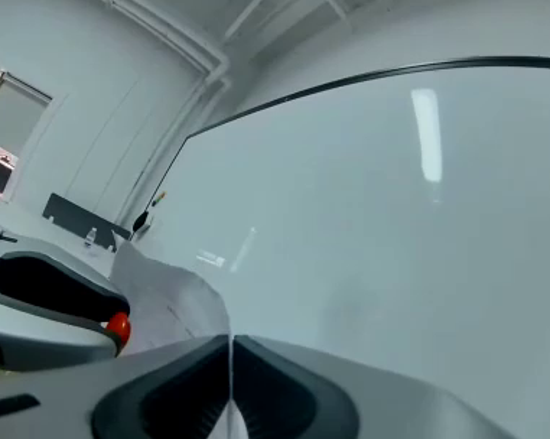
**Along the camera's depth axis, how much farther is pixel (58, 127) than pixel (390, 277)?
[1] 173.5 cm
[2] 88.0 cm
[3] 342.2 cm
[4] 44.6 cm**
2

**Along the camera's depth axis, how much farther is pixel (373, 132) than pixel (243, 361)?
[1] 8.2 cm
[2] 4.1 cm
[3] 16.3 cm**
3

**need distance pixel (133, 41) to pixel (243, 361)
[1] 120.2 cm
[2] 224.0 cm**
2

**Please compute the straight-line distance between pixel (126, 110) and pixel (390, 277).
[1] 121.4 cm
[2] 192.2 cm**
2

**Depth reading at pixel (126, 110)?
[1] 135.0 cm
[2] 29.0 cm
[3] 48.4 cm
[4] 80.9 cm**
1

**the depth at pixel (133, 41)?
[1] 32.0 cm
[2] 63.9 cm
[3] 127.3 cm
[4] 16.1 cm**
3

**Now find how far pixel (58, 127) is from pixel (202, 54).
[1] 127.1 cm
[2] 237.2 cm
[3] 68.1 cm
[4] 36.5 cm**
1

